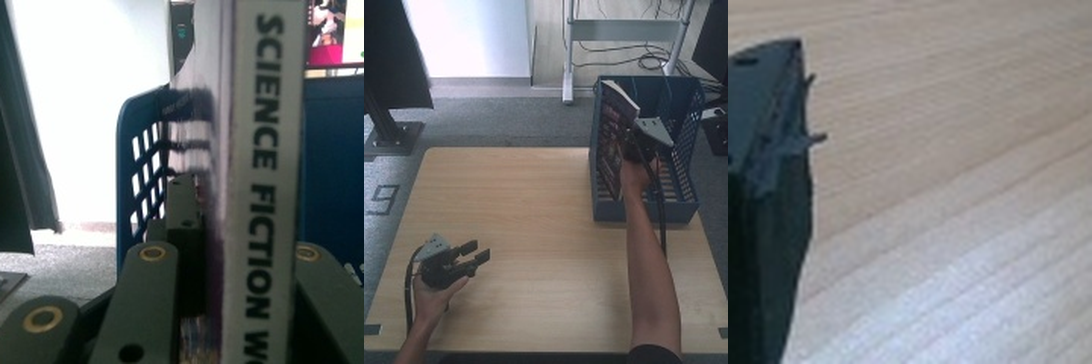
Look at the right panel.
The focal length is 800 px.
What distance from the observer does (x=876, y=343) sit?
0.19 meters

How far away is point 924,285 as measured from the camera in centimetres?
20.5

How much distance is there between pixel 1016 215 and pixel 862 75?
0.07 metres

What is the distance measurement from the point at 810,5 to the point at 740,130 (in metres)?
0.19

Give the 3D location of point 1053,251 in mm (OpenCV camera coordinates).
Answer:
(40, 19, 223)

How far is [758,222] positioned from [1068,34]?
0.23 m

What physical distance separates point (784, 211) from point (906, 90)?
0.16 meters

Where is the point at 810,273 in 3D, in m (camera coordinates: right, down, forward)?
(-0.024, 0.022, 0.198)

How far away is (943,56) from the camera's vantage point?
0.27 meters

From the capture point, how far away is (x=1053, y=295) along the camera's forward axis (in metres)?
0.21

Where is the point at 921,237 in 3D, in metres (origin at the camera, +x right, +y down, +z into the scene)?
(0.003, 0.014, 0.214)

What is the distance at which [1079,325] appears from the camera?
0.21 m

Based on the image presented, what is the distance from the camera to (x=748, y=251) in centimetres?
8.1

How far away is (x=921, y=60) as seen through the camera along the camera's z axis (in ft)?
0.86

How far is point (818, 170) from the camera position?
0.724ft

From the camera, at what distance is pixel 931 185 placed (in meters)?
0.23
